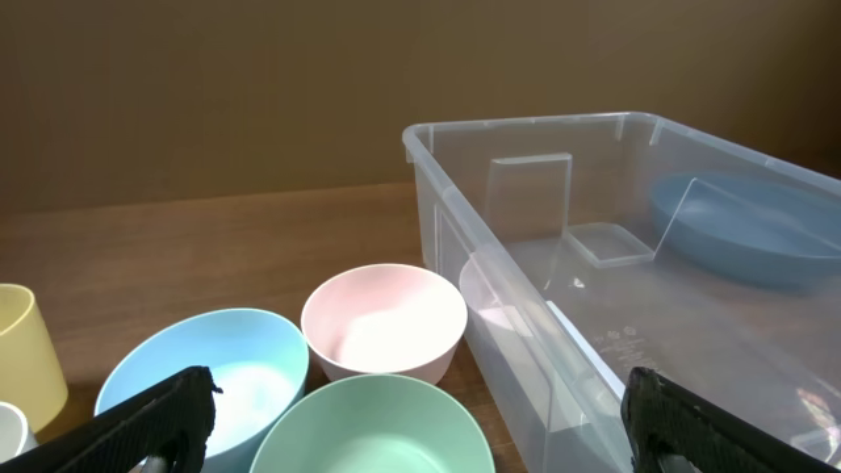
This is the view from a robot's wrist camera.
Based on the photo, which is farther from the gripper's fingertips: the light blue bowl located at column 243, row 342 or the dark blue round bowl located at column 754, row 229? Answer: The dark blue round bowl
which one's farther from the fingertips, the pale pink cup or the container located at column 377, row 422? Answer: The pale pink cup
